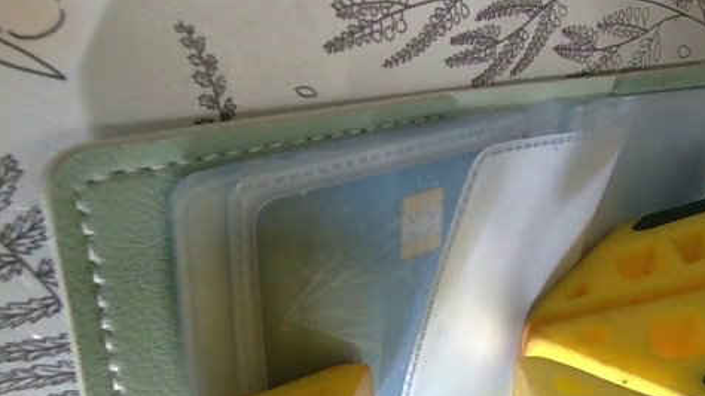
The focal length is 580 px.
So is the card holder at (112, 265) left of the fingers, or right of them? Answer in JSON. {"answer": "left"}
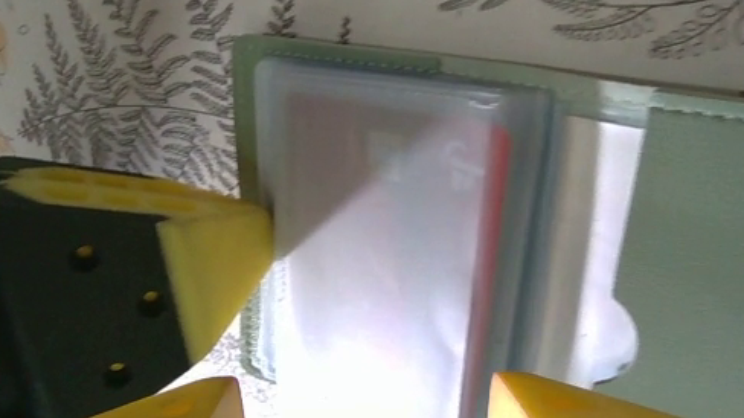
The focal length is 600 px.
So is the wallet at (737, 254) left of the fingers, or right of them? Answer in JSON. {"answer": "right"}
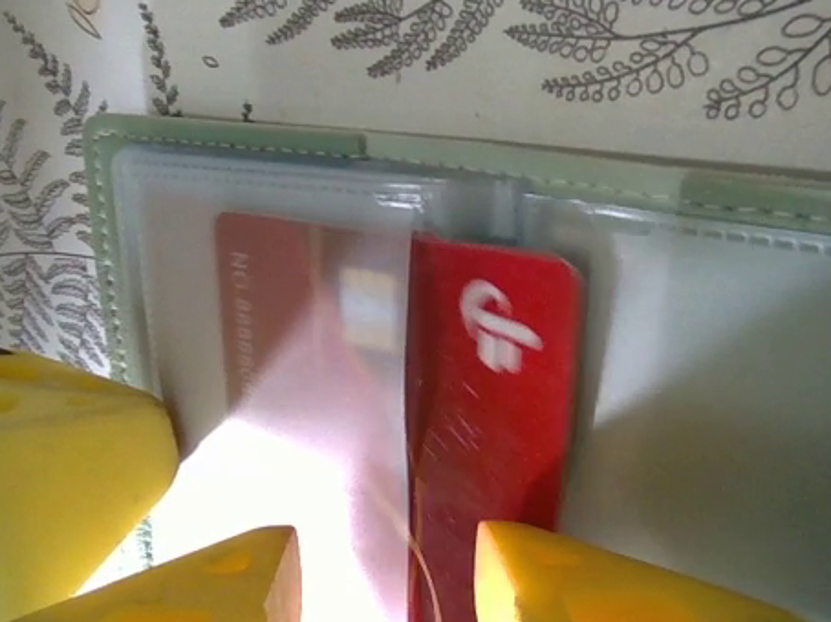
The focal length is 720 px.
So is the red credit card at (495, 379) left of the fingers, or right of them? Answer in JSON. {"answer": "right"}
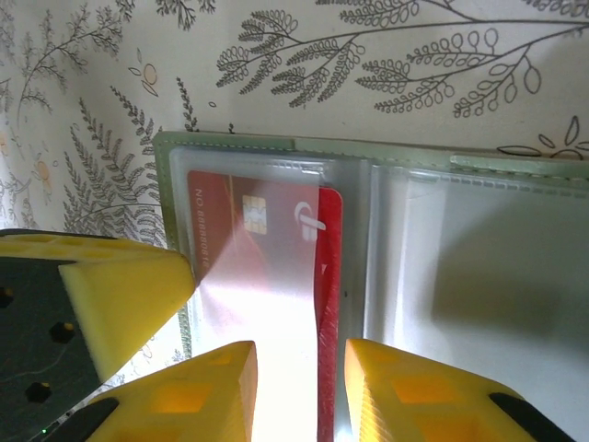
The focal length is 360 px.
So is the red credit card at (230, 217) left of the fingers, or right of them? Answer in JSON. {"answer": "left"}
